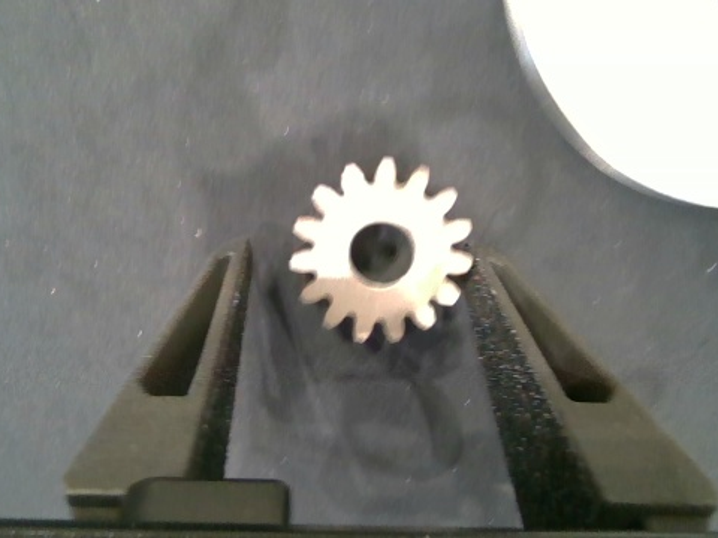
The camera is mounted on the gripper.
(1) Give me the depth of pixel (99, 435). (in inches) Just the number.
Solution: 2.6
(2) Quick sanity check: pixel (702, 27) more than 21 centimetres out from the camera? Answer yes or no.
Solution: no
